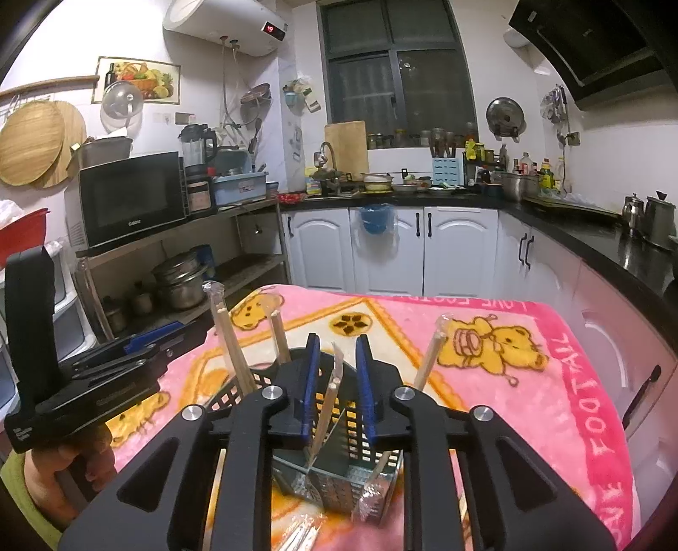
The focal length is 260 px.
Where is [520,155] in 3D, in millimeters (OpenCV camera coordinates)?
(1280, -844, 1365)

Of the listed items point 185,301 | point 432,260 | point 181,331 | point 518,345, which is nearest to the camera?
point 181,331

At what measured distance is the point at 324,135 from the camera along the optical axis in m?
1.80

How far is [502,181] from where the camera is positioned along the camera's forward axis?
45.86 inches

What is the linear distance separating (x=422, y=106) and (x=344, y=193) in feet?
3.16

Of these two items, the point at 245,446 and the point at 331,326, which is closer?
the point at 245,446

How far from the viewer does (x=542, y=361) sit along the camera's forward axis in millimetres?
319

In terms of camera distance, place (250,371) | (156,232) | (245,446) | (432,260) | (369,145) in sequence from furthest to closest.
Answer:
(369,145)
(432,260)
(156,232)
(250,371)
(245,446)

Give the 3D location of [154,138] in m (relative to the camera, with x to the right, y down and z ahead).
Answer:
(-0.971, -0.727, 0.977)

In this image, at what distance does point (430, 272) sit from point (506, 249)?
1.517 ft

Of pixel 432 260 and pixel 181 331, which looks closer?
pixel 181 331

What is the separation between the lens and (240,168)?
1.29 meters

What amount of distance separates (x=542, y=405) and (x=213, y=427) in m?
0.41

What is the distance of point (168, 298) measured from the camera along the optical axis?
0.93 meters

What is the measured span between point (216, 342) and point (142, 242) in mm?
520

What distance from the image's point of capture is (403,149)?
1.70m

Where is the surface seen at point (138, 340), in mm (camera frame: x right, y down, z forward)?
(-166, 53, 164)

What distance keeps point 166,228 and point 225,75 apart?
4.349 ft

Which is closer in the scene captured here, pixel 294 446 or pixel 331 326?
pixel 294 446

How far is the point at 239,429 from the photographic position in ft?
0.20

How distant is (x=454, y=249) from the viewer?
1301 mm

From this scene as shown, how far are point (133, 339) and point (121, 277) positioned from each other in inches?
44.36

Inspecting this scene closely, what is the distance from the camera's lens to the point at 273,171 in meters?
1.75
